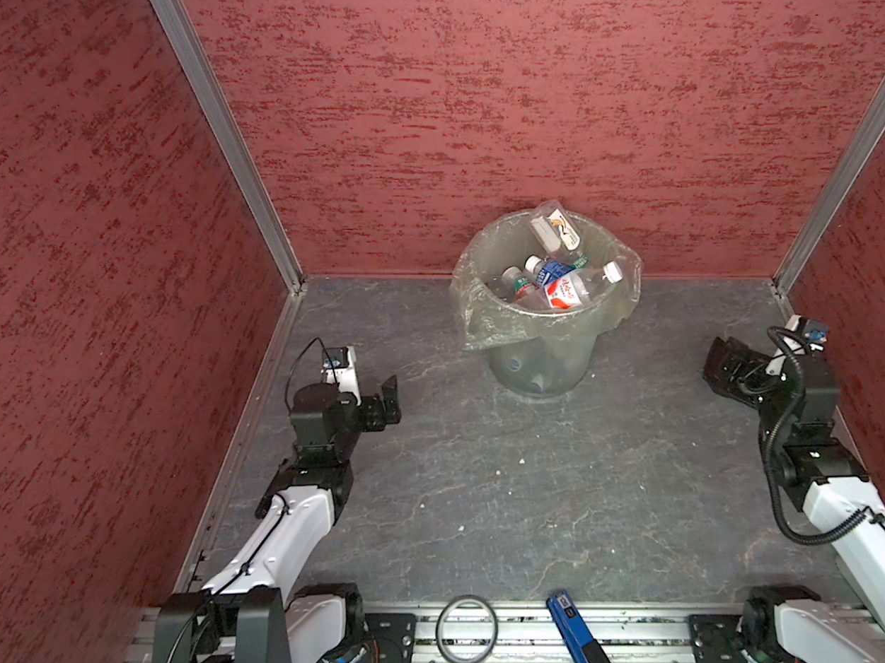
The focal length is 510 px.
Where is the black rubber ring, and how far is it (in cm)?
(443, 613), 77.2 cm
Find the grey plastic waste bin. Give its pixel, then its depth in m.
(540, 354), 0.916 m
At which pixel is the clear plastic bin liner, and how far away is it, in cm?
(486, 316), 82.0 cm
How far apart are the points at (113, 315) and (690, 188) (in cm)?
102.4
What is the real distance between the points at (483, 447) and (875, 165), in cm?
91.0
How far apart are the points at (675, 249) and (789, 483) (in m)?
0.712
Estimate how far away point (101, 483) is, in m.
0.698
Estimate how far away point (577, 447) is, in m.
0.963
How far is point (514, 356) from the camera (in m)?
0.949
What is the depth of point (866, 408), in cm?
98.4
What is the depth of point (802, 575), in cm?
82.5
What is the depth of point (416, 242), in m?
1.189
